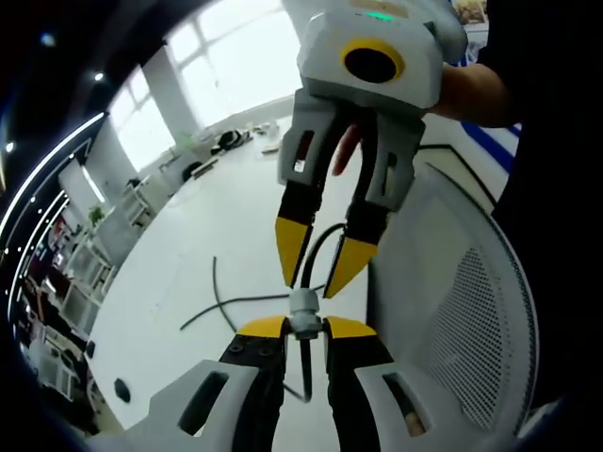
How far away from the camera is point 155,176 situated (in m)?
2.470

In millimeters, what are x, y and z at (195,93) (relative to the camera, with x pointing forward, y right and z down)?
(1837, -1398, -1704)

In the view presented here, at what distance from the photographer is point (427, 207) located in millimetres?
228

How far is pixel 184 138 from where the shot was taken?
2248 millimetres

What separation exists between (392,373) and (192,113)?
9.571 ft

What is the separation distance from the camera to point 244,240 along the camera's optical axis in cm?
56.1

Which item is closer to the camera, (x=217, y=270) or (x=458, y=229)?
(x=458, y=229)

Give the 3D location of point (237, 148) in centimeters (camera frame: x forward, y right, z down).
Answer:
(137.3, -51.0, -59.9)

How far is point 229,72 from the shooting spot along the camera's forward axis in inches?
65.55

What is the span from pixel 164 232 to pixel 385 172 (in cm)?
99.6

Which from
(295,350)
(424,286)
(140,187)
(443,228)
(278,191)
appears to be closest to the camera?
(443,228)

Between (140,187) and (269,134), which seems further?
(140,187)

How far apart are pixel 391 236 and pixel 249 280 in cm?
32.9

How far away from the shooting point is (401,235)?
29.0 centimetres

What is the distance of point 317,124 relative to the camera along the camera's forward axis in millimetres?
107

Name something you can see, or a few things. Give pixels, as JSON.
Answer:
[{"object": "cable gland", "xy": [303, 310]}]

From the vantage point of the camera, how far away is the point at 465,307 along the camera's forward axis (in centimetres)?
14.0

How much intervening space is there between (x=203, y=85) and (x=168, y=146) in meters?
1.190
